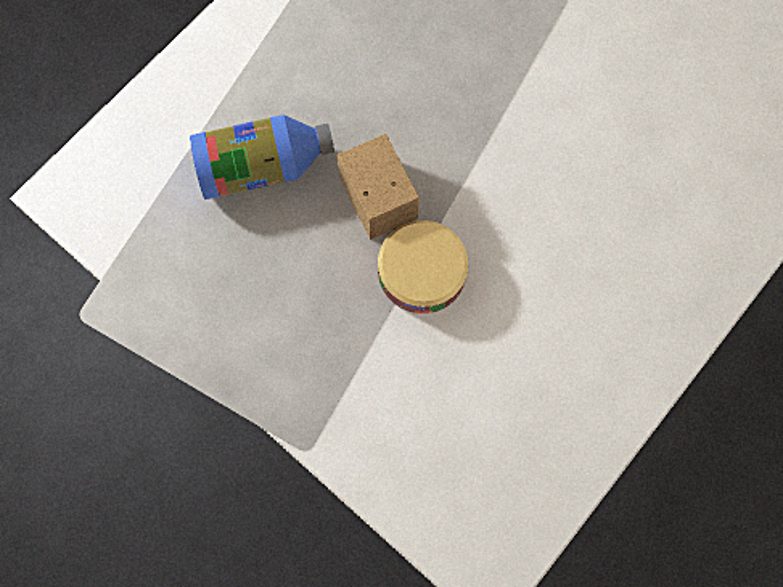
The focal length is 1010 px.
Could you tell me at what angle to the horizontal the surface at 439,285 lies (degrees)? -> around 0°
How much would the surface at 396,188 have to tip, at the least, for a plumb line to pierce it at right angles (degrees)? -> around 1°
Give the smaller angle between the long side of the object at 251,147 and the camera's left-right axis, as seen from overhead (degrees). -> around 14°
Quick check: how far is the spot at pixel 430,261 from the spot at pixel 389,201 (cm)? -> around 6.7cm
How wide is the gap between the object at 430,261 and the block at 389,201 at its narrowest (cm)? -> around 0.9cm
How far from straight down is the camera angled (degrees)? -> around 15°
